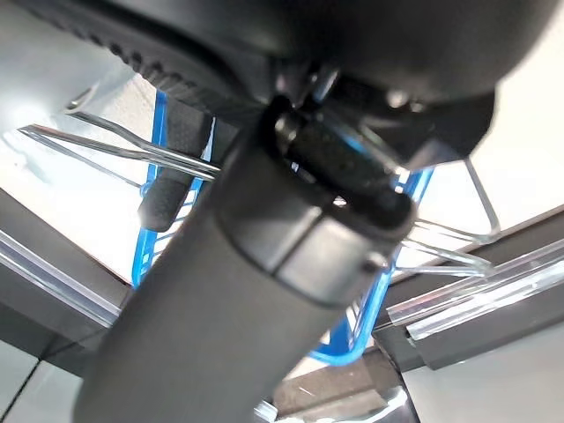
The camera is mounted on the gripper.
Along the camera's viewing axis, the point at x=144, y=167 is 551 mm out.
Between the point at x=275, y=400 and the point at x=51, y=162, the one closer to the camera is the point at x=51, y=162.
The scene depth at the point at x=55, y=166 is 533 mm.
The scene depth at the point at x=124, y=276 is 726 mm.
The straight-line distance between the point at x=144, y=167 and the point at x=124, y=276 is 342 mm.
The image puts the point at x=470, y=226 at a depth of 729 mm.
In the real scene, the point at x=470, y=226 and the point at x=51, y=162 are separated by 1002 mm, point to point.
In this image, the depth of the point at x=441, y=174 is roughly 625 mm.
